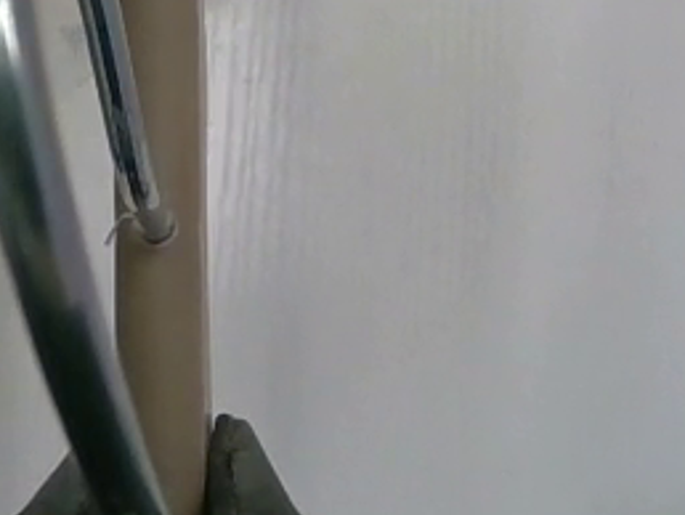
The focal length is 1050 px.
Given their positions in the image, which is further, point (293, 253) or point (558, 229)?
point (558, 229)

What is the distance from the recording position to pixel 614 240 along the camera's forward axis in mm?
353

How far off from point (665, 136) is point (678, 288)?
50 millimetres

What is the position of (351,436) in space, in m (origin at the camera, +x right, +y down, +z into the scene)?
(0.002, 0.055, 0.323)

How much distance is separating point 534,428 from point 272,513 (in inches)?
9.71

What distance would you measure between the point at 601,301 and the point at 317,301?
0.094m

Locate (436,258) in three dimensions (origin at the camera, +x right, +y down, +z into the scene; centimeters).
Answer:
(2.9, 0.1, 33.6)

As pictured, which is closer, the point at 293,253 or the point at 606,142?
the point at 293,253

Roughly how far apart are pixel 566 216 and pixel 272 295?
0.329 feet

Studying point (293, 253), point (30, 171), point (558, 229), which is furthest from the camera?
point (558, 229)

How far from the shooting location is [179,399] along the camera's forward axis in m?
0.116

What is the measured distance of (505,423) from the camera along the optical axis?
0.337m

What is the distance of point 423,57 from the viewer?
341mm

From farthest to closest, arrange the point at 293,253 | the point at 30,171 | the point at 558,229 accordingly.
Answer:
the point at 558,229 → the point at 293,253 → the point at 30,171

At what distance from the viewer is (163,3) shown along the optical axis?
0.120m

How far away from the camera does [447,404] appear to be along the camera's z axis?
0.332m

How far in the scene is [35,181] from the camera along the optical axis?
0.075 metres

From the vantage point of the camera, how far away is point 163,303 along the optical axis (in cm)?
11.6

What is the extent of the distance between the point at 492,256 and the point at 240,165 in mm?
85

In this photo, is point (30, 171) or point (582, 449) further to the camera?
point (582, 449)

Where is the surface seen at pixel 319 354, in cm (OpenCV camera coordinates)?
(-0.7, 3.0, 32.2)

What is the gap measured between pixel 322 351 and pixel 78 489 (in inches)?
8.46

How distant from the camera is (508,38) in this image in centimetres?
35.0
